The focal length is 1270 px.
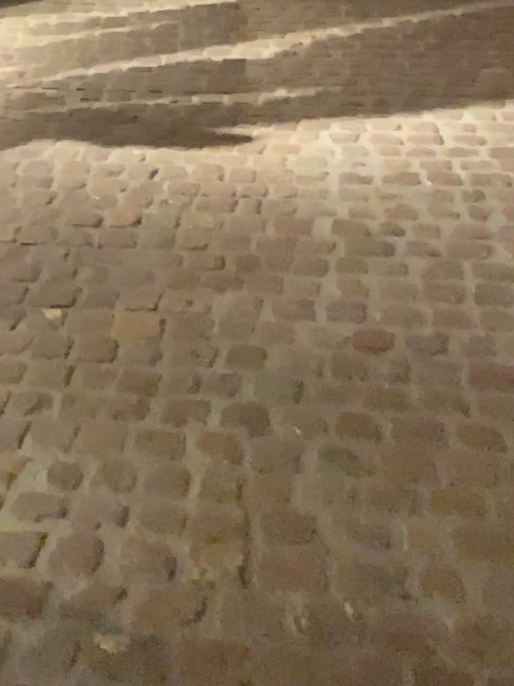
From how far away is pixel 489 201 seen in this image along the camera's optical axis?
330cm

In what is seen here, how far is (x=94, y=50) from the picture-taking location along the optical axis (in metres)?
4.48

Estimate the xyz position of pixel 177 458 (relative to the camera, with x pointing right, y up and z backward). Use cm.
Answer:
(-14, -21, -229)

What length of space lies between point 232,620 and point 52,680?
0.92 ft

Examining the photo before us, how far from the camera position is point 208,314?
9.05ft

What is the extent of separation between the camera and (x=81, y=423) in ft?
7.83

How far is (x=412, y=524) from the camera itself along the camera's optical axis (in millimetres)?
2143

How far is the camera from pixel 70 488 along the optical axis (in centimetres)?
221

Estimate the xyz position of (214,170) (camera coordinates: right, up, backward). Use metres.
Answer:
(-0.12, 0.47, -3.48)

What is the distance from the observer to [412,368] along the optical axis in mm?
2574

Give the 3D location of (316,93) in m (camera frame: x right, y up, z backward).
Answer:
(0.19, 0.81, -4.09)

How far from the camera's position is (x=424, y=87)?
13.6 ft

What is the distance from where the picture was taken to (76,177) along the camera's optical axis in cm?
345
